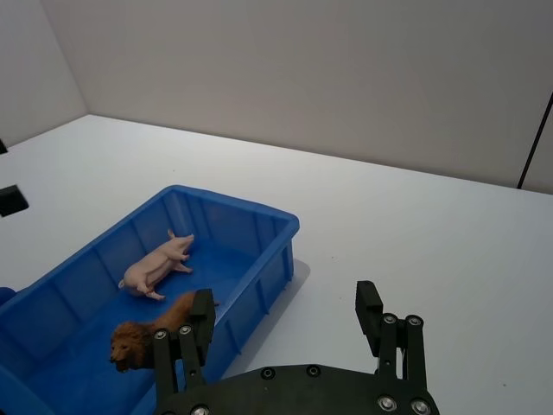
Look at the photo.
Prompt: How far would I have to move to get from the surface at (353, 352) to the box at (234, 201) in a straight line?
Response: Around 18.8 centimeters.

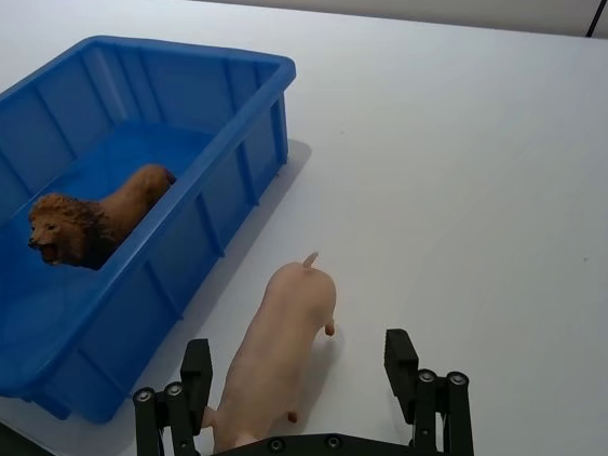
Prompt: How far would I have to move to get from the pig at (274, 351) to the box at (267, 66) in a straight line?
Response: Around 19.2 centimeters.

